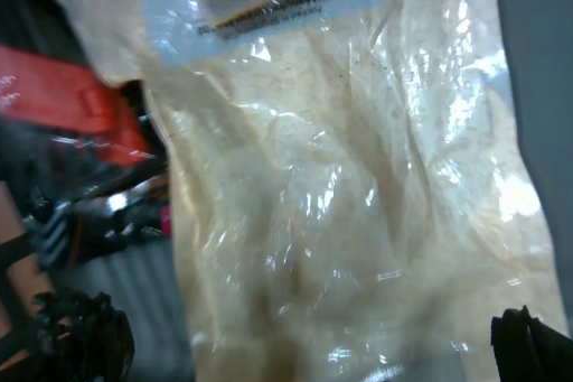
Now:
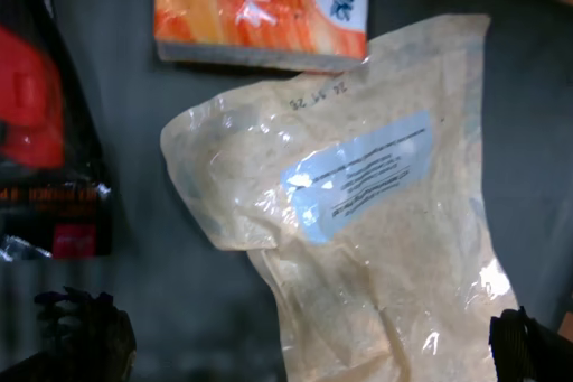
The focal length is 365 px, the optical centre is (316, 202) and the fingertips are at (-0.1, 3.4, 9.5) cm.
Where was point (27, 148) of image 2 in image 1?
[116, 151]
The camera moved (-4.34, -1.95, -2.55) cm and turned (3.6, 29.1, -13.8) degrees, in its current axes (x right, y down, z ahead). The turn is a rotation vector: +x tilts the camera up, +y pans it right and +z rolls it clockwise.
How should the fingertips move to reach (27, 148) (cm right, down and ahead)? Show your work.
Same point in image 1: (116, 151)
Lens distortion: small
Without the rotation = (116, 151) rotated by (-3.6, -29.1, 13.8) degrees = (-219, 46)
Parallax in x = -219 - 27 = -246 px
Pixels from centre = -219 - 316 = -535 px
Depth = (focal length · move right - pixels from centre · move ahead) / parallax = (365 · (-4.34) - (-535) · (-2.55)) / (-246) = (-1584.1 - 1364.25) / (-246) = -2948.35 / (-246) = 12.0 cm
Right of the camera ≈ -9.7 cm
Down from the camera ≈ -1.8 cm
From the fingertips = (right, down, depth) - fingertips = (-9.7, -1.8, 12.0) - (-0.1, 3.4, 9.5) = (-9.6, -5.2, 2.5) cm
Is that point where the fingertips would close? no
